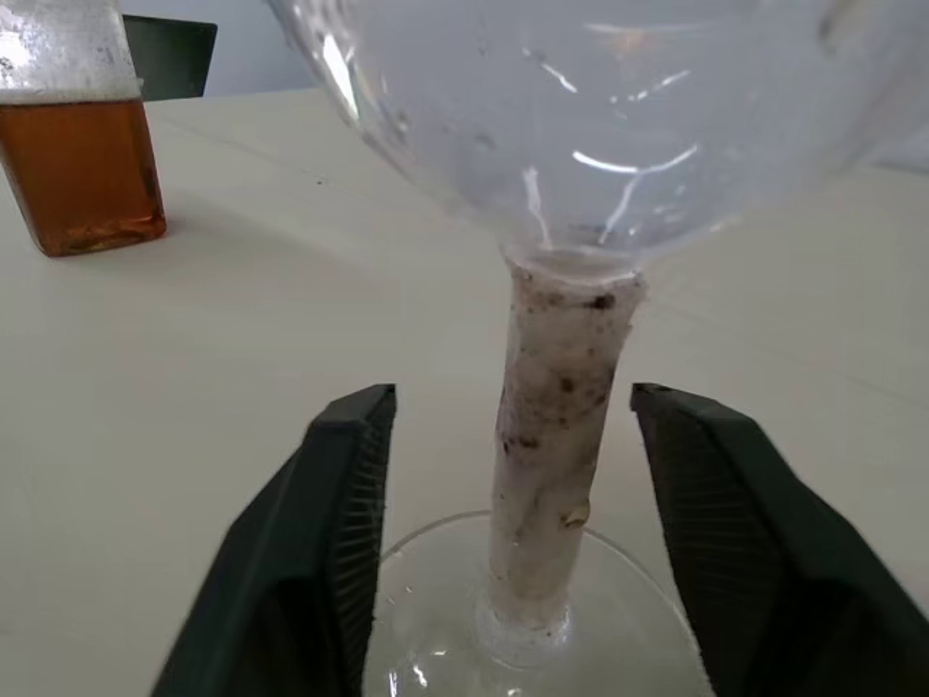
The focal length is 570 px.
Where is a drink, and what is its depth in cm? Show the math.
Location: (79, 160)
Edge pixels: (68, 103), (93, 251)
Size in pixels = sqrt((93 - 68)**2 + (251 - 103)**2) = 150 px
Actual size ~ 6.1 cm
Distance from the camera = focal length * actual size / size in pixels = 570 * 6.1 / 150 = 23.2 cm
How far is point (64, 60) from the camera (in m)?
0.224
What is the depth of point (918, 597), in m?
0.113
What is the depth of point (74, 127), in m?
0.233
